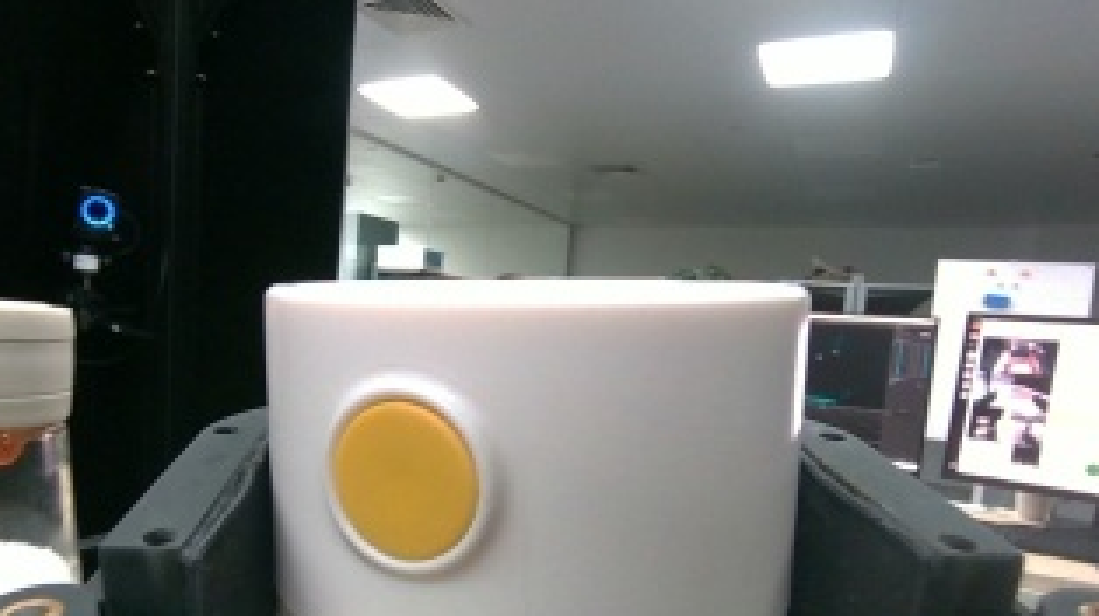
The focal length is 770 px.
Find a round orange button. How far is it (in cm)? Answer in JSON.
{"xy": [404, 477], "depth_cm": 6.6}
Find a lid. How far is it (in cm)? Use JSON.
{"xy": [530, 512], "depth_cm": 6.5}
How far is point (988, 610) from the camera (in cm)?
6.8
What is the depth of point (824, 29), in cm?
320.9
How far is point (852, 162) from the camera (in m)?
4.300
